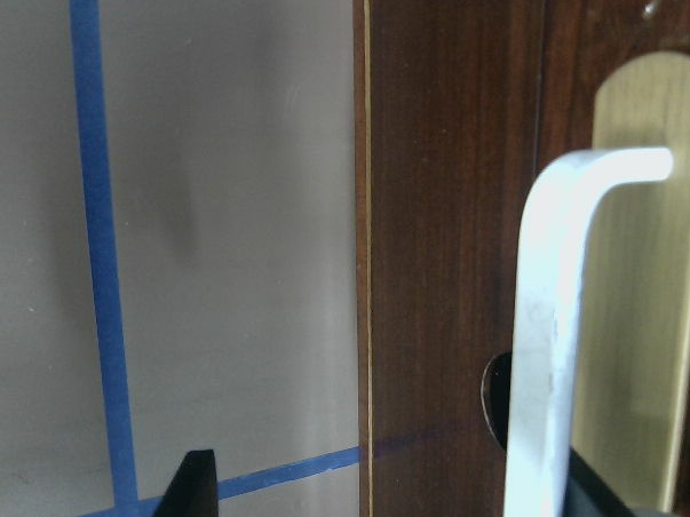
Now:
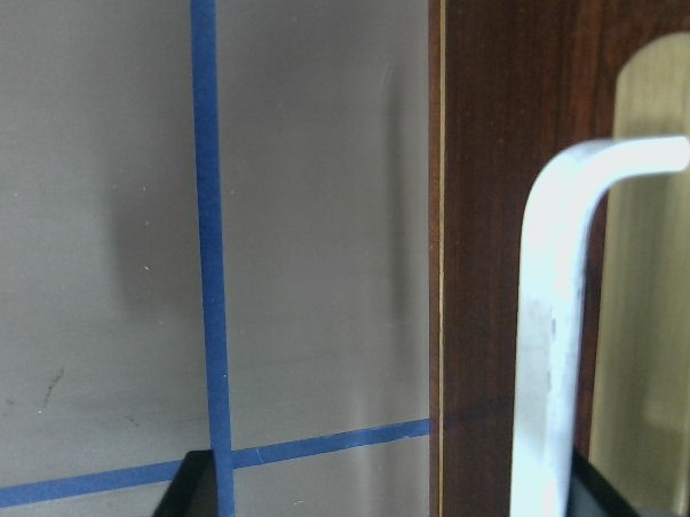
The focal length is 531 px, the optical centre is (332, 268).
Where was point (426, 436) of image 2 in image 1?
[353, 465]
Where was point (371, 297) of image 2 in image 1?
[285, 327]
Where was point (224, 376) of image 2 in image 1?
[127, 422]
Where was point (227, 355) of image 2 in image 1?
[128, 398]
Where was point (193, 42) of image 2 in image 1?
[76, 64]
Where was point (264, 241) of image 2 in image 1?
[166, 274]
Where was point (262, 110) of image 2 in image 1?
[157, 135]
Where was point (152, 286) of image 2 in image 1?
[39, 329]
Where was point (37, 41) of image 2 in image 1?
out of view
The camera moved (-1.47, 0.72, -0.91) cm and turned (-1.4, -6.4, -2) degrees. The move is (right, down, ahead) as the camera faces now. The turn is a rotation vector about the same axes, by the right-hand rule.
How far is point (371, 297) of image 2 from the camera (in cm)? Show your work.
Same point in image 1: (285, 327)
Lens distortion: small
Corrected for the turn = (285, 327) rotated by (1.4, 6.4, 2) degrees = (343, 313)
Disparity in x = 343 − 371 = -28 px
Pixels from centre = 343 − 332 = 11 px
Depth = (focal length × move right − pixels from centre × move ahead) ÷ disparity = (531 × (-1.47) − 11 × (-0.91)) ÷ (-28) = (-780.57 − (-10.01)) ÷ (-28) = -770.56 ÷ (-28) = 27.5 cm
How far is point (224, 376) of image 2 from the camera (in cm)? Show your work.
Same point in image 1: (127, 422)
Lens distortion: small
Corrected for the turn = (127, 422) rotated by (1.4, 6.4, 2) degrees = (189, 397)
Disparity in x = 189 − 224 = -35 px
Pixels from centre = 189 − 332 = -143 px
Depth = (focal length × move right − pixels from centre × move ahead) ÷ disparity = (531 × (-1.47) − (-143) × (-0.91)) ÷ (-35) = (-780.57 − 130.13) ÷ (-35) = -910.7 ÷ (-35) = 26.0 cm
